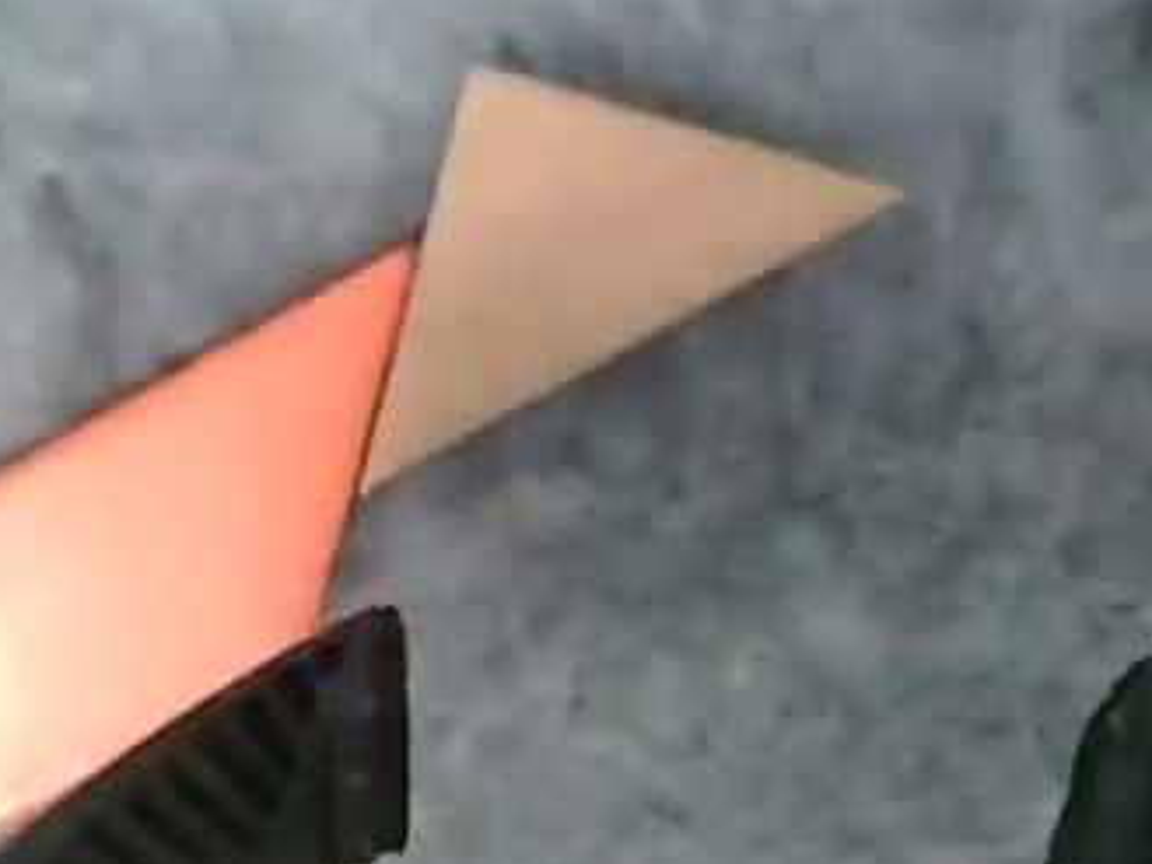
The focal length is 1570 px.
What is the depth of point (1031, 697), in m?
0.138
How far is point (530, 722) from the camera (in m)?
0.137
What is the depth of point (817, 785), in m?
0.139
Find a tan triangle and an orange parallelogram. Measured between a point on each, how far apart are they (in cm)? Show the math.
Tan triangle: at (590, 271), depth: about 12.2 cm
Orange parallelogram: at (103, 585), depth: about 12.6 cm
Offset across the image: about 4.6 cm
Depth offset = 12.6 - 12.2 = 0.4 cm
Distance = sqrt(offset across the image^2 + depth offset^2) = sqrt(4.6^2 + 0.4^2) = 4.6 cm
